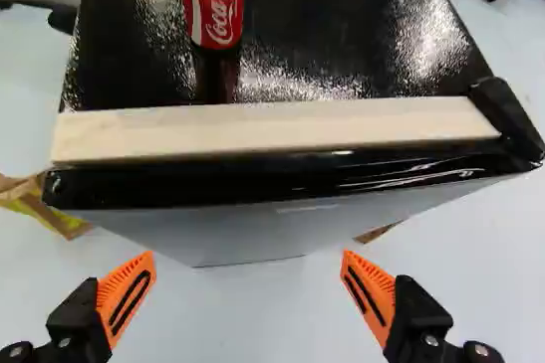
the pale strip at (276, 128) span = 43.3 cm
the pale strip at (276, 128) depth from viewpoint = 22.6 cm
the red cola can at (213, 1) depth from viewpoint = 21.7 cm
